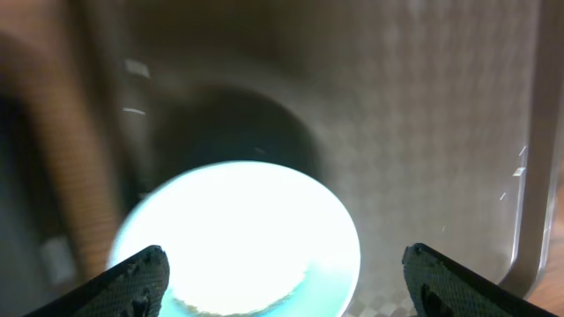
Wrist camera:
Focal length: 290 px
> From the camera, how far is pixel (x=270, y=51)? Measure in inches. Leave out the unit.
6.5
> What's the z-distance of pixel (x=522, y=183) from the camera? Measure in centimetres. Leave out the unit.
22.5
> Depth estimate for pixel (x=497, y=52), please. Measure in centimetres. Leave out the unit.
19.4
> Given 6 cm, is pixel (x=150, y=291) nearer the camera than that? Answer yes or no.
no
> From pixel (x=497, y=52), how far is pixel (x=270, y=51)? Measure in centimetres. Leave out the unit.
15.7
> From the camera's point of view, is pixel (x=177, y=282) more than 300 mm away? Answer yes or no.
no
